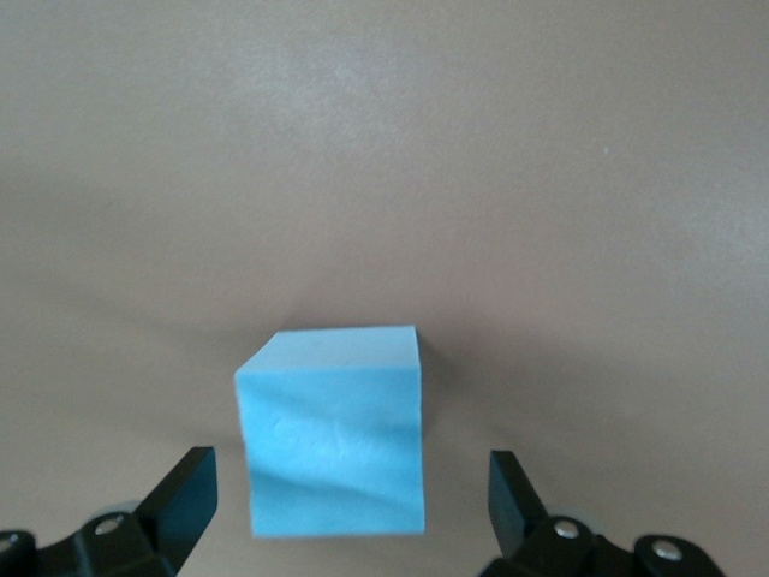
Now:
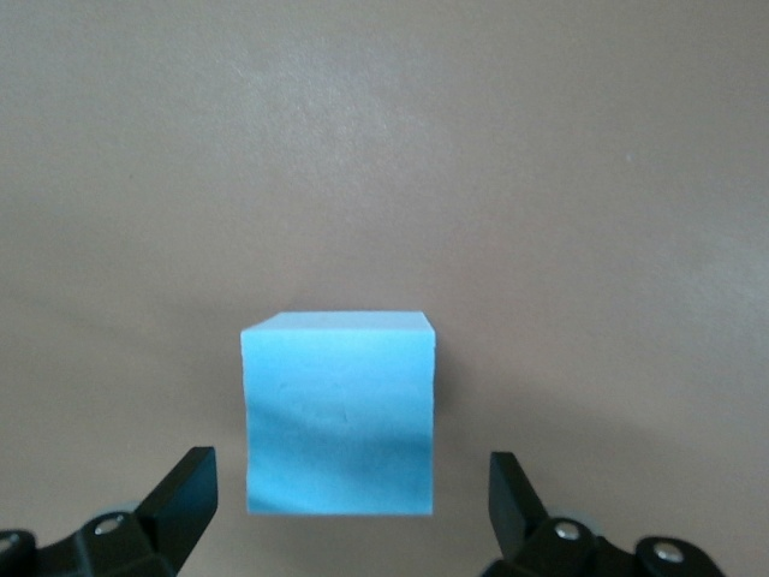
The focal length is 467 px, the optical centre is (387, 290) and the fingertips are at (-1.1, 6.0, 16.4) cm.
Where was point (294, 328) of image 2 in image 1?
[286, 365]
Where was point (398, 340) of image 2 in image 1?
[385, 375]
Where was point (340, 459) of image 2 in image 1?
[335, 487]
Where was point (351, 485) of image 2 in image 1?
[346, 509]
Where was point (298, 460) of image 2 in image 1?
[296, 490]
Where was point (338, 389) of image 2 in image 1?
[330, 422]
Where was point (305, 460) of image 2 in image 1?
[303, 489]
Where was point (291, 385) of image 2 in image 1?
[285, 420]
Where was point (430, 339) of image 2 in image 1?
[416, 373]
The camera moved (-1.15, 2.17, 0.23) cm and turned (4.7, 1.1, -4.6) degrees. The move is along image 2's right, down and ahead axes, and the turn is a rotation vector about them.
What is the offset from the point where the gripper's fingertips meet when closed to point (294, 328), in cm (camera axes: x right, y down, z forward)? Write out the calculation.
In image 1: (286, 365)
Lens distortion: small
With the camera's turn undone = (286, 365) rotated by (-4.7, -1.1, 4.6) degrees = (267, 396)
Parallax in y = 396 − 328 = 68 px
Pixels from centre = 396 − 290 = 106 px
Depth = (focal length × move down − pixels from centre × move ahead) ÷ parallax = (467 × 2.17 − 106 × 0.23) ÷ 68 = (1013.39 − 24.38) ÷ 68 = 989.01 ÷ 68 = 14.5 cm
Right of the camera = (x − centre x) × depth ÷ focal length = (294 − 387) × 14.5 ÷ 467 = -2.9 cm
Down from the camera = (y − centre y) × depth ÷ focal length = (328 − 290) × 14.5 ÷ 467 = 1.2 cm
Offset = (right, down, depth) − fingertips = (-2.9, 1.2, 14.5) − (-1.1, 6.0, 16.4) = (-1.8, -4.8, -1.9) cm
Between the fingers? no
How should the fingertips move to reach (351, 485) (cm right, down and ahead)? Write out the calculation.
In image 1: (346, 509)
Lens distortion: small
With the camera's turn undone = (346, 509) rotated by (-4.7, -1.1, 4.6) degrees = (315, 554)
Parallax in y = 554 − 485 = 69 px
Pixels from centre = 554 − 290 = 264 px
Depth = (focal length × move down − pixels from centre × move ahead) ÷ parallax = (467 × 2.17 − 264 × 0.23) ÷ 69 = (1013.39 − 60.72) ÷ 69 = 952.67 ÷ 69 = 13.8 cm
Right of the camera = (x − centre x) × depth ÷ focal length = (351 − 387) × 13.8 ÷ 467 = -1.1 cm
Down from the camera = (y − centre y) × depth ÷ focal length = (485 − 290) × 13.8 ÷ 467 = 5.8 cm
Offset = (right, down, depth) − fingertips = (-1.1, 5.8, 13.8) − (-1.1, 6.0, 16.4) = (0.0, -0.2, -2.6) cm
Between the fingers? maybe
